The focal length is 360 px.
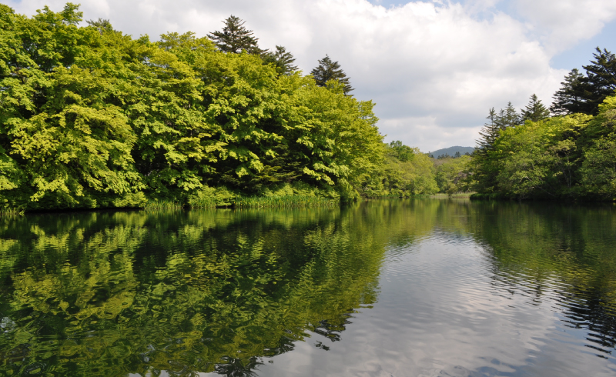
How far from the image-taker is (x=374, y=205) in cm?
4972

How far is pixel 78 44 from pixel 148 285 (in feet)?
94.7

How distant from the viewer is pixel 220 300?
7.71m

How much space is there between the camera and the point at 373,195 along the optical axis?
234 ft

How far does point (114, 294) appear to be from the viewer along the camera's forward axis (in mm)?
8117

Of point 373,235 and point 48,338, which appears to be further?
point 373,235

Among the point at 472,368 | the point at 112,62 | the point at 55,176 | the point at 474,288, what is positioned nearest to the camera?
the point at 472,368

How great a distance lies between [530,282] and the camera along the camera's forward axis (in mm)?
9320

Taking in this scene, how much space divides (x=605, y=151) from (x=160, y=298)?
4828 centimetres

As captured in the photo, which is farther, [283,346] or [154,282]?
[154,282]

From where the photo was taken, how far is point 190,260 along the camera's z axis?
38.0ft

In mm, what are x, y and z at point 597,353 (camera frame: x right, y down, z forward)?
(4399, 2506, 5438)

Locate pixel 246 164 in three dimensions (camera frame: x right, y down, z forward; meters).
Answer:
(-6.63, -2.63, 38.84)

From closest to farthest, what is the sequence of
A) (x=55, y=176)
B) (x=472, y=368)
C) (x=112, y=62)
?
(x=472, y=368), (x=55, y=176), (x=112, y=62)

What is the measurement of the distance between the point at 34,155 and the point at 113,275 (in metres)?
20.5

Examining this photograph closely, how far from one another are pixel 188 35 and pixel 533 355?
42.4 m

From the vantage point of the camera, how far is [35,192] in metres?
26.8

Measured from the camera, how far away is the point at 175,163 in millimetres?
35750

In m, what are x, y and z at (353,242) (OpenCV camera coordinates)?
(1.94, 2.33, 15.40)

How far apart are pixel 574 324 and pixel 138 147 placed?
118 feet

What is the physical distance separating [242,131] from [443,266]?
30606 mm

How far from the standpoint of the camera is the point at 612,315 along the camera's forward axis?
274 inches

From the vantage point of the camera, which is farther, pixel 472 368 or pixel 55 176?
pixel 55 176
